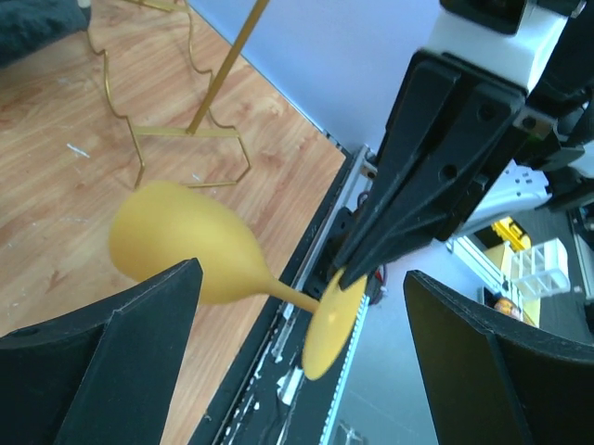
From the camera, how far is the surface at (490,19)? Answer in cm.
16.8 cm
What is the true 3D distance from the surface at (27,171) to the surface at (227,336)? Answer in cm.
28.4 cm
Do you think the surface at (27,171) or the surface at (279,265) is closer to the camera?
The surface at (27,171)
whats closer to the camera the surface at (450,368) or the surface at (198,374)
The surface at (450,368)
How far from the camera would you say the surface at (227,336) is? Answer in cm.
43.5 cm
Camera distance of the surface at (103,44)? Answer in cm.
50.6 cm
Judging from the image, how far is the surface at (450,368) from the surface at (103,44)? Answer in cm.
59.7 cm
